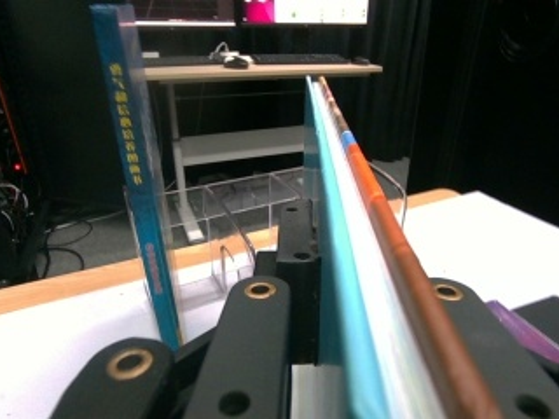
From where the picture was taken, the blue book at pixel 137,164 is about 0.16 m away.
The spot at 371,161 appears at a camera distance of 2.69 m.
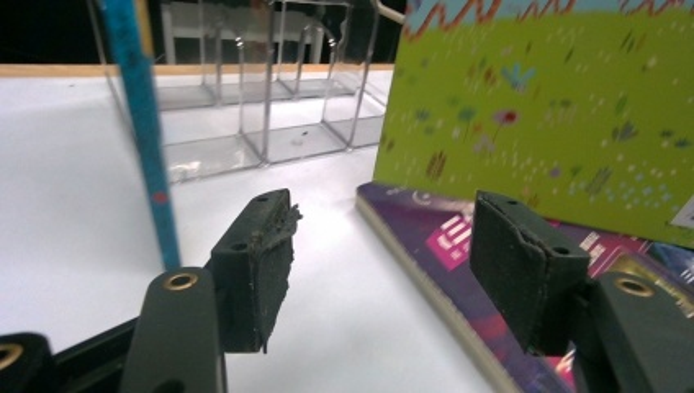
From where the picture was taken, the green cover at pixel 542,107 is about 0.20 m away.
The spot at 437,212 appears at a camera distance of 0.23 m.
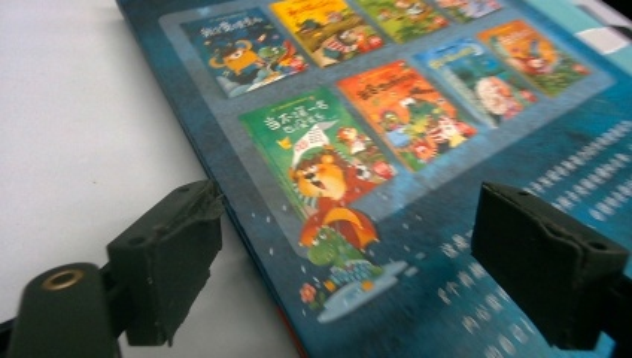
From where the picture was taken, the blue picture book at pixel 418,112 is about 0.15 m away.
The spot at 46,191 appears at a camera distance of 0.11 m.
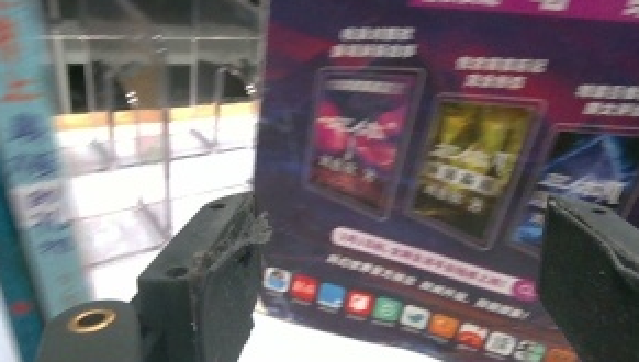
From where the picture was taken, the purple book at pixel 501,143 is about 0.19 m away.
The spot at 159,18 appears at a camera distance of 0.36 m.
